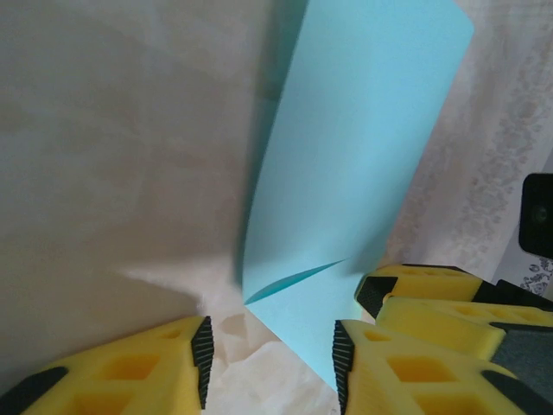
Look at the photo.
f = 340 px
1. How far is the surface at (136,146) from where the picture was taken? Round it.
7 centimetres.
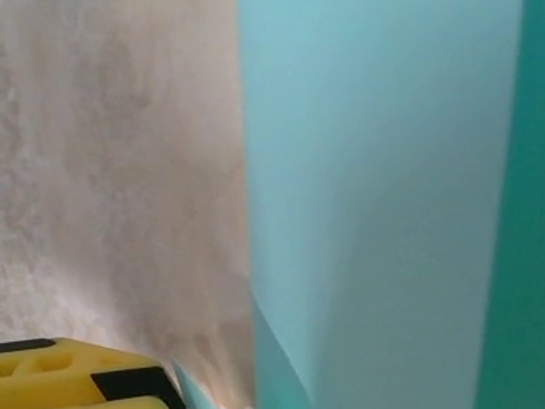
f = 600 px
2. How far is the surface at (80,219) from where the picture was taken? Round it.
24 centimetres.
